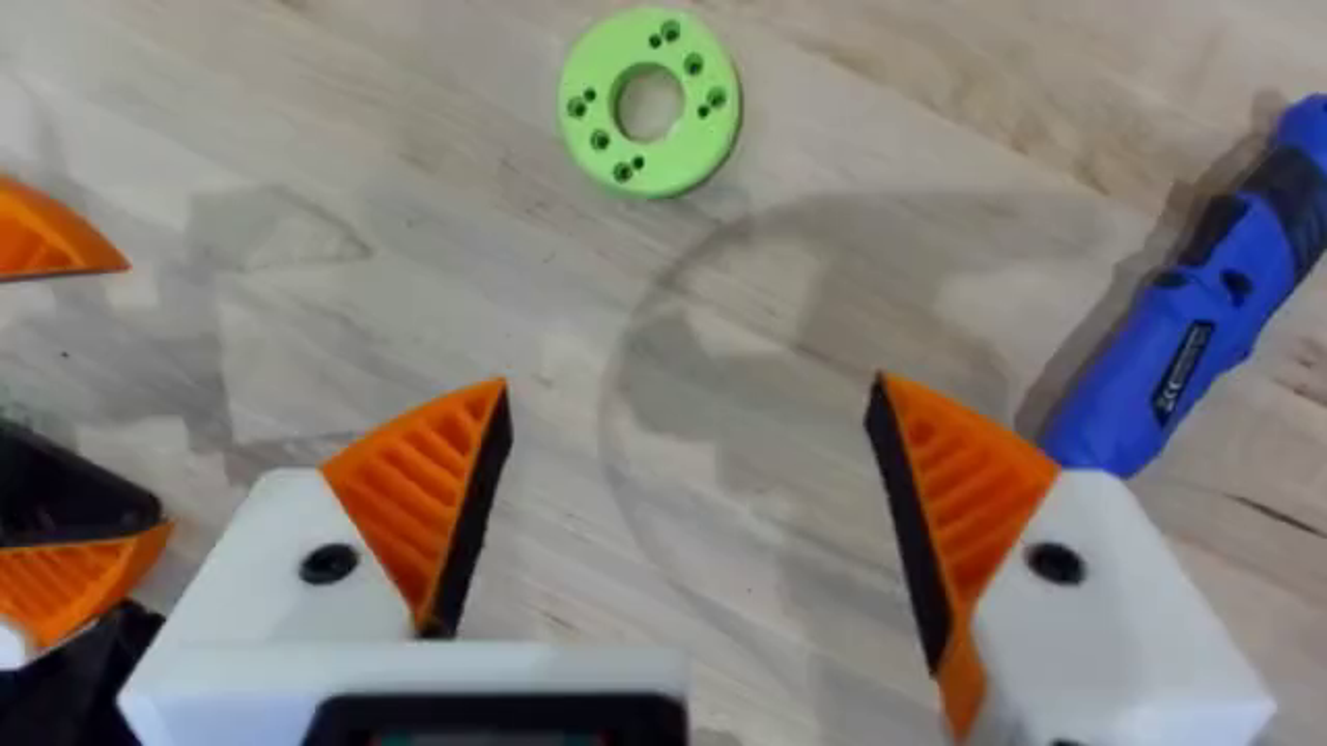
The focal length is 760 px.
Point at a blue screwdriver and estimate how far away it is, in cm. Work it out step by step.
Location: (1199, 313)
Edge pixels: (1174, 265), (1260, 331)
Size in pixels = √((1260 - 1174)² + (331 - 265)²) = 108 px
Real size ≈ 4.7 cm
Depth = focal length · real size / size in pixels = 760 · 4.7 / 108 = 33.1 cm
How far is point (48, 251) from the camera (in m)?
0.251
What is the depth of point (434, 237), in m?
0.411
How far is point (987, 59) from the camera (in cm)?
37.1
